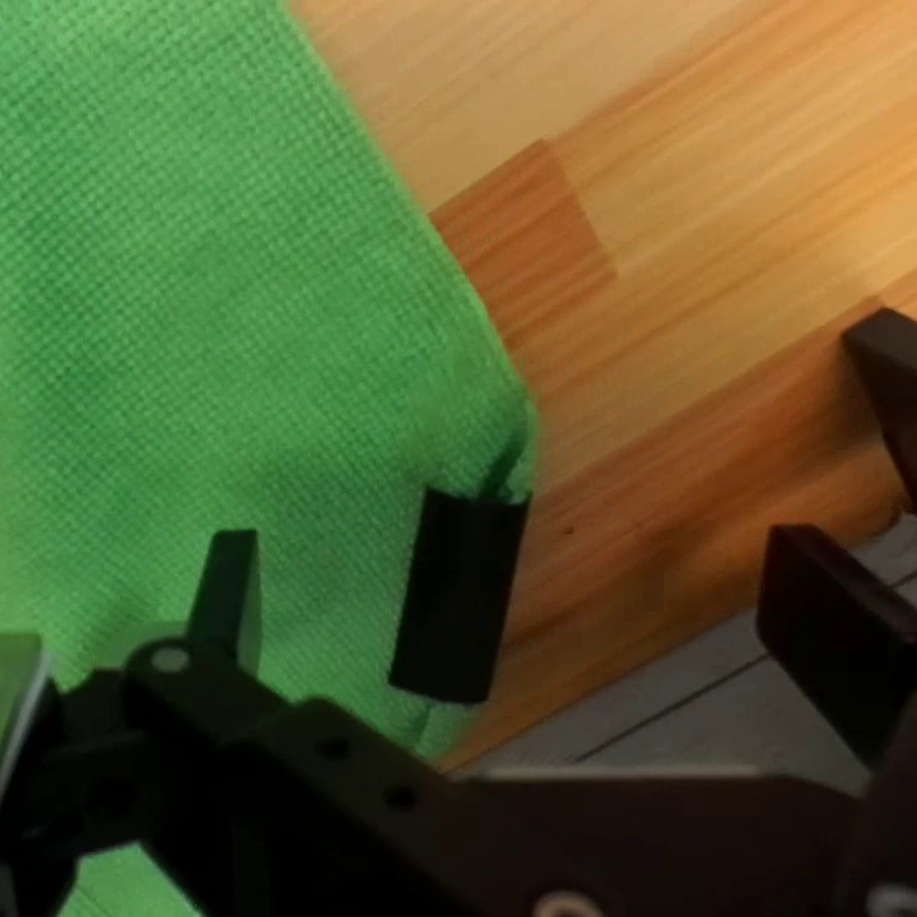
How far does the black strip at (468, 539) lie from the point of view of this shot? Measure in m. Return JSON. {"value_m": 0.186}
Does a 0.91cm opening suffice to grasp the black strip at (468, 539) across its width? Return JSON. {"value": false}
